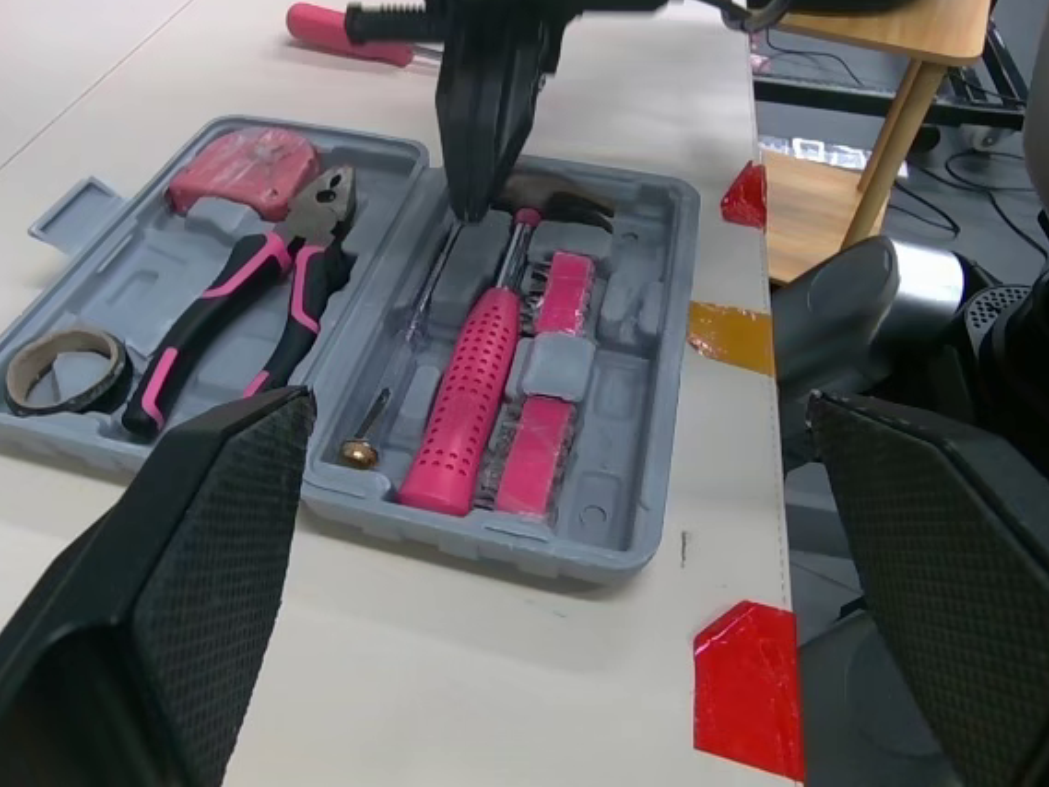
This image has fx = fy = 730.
Input: Name the side of the pink-handled pliers located at 303,244 where the tape roll located at 37,354 isn't, left or right.
[1] right
[2] left
Output: 1
Input: If the image's left-right axis were reversed, which side of the tape roll located at 37,354 would the pink-handled pliers located at 303,244 be on: right or left?
[1] right
[2] left
Output: 2
Input: If one arm comes in from the left edge of the photo and another from the right, which arm is farther from the pink-handled screwdriver located at 319,26, right or left?
[1] left
[2] right
Output: 2
Input: If a sensor reports each object's distance from the lens in meters, which reading would be higher, the pink-handled screwdriver located at 319,26 or the tape roll located at 37,354?
[1] the pink-handled screwdriver
[2] the tape roll
Output: 1
Input: After exchanging the two side halves of this picture, would the left half contain the grey tool case located at 144,260?
[1] no
[2] yes
Output: 1
Input: Rotating the image by a full turn, which half holds the grey tool case located at 144,260, left or right?
[1] right
[2] left
Output: 2
